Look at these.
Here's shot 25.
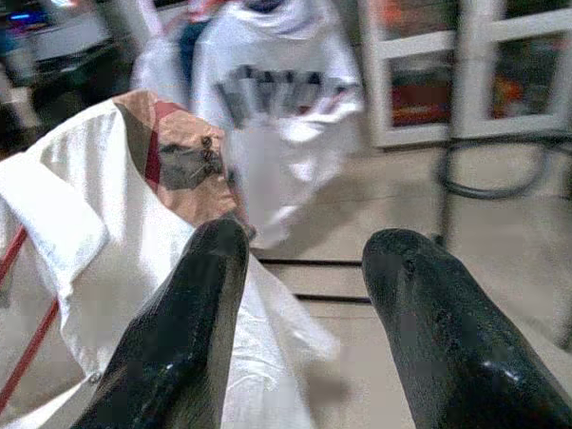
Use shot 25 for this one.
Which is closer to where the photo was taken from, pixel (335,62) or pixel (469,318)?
pixel (469,318)
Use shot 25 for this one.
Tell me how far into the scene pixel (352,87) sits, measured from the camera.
91.9 cm
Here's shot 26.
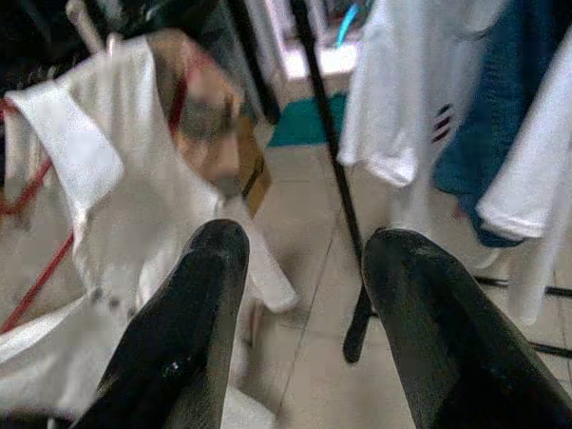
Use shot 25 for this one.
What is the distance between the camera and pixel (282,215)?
94.0 cm
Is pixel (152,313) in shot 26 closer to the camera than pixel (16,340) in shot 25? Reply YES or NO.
YES
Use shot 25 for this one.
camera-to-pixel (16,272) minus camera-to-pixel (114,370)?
24.5 cm
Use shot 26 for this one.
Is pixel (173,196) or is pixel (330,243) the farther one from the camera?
pixel (330,243)
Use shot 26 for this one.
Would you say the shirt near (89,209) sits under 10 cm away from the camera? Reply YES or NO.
NO
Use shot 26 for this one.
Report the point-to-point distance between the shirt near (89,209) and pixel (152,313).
29.6 cm
